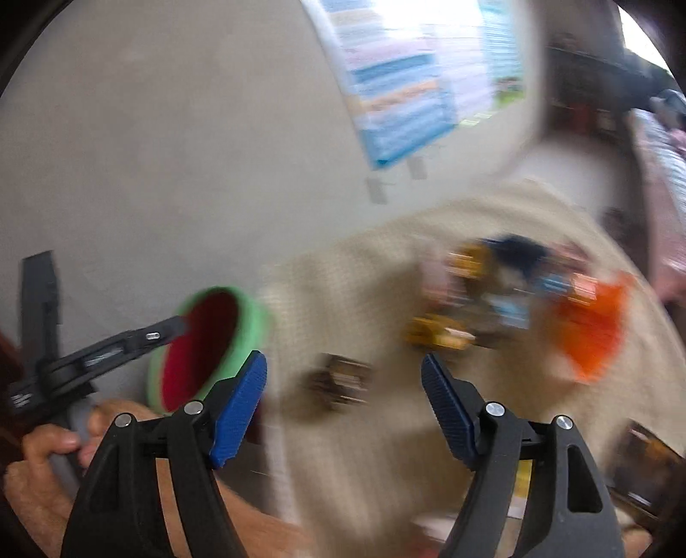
Query: So how far away from us is the spot at column 358, row 266 in this picture?
[a] 38 cm [b] 24 cm [c] 61 cm [d] 15 cm
Result: a
Query: Which of the spot at column 177, row 421 or the spot at column 392, row 116 is the shorter distance from the camera?
[a] the spot at column 177, row 421 [b] the spot at column 392, row 116
Result: a
Query: Camera distance of the spot at column 346, row 361?
[a] 18 cm [b] 61 cm [c] 27 cm [d] 40 cm
Result: c
Query: Compute the depth of the spot at column 370, row 455 in camera coordinates.
[a] 35 cm [b] 57 cm [c] 22 cm
Result: c
